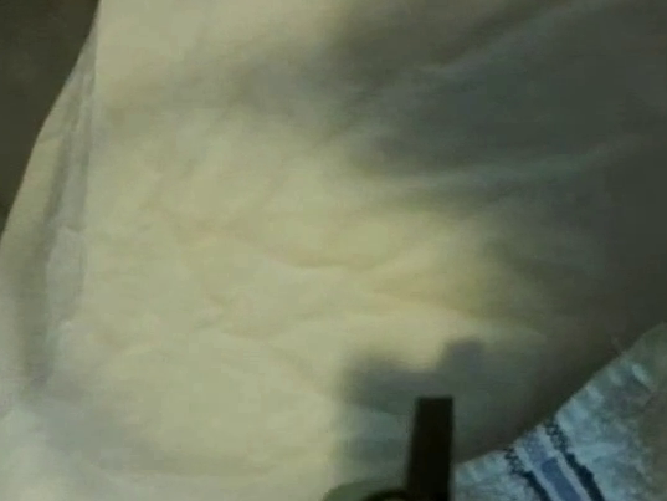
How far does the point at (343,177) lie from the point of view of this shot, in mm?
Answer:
215
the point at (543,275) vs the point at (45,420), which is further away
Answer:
point at (45,420)
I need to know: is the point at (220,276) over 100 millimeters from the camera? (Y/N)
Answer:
Y
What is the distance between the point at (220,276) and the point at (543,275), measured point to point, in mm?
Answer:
78
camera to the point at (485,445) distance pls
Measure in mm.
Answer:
206
